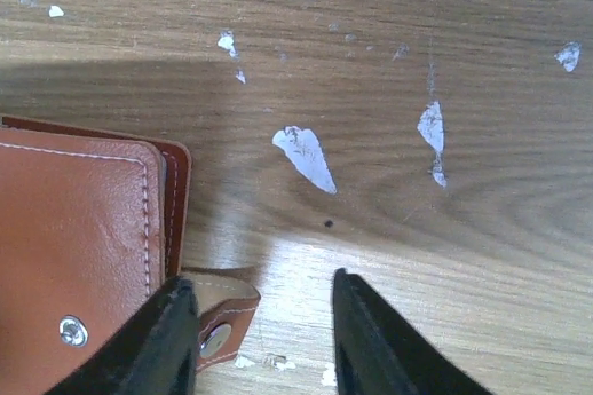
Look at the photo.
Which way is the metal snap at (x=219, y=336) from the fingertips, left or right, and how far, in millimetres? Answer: left by 12 mm
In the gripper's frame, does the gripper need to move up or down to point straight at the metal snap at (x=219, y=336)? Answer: down
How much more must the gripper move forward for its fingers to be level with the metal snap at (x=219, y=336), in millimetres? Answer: around 15 mm
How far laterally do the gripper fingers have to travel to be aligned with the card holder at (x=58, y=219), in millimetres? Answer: left by 50 mm
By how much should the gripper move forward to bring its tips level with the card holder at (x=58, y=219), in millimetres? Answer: around 18 mm
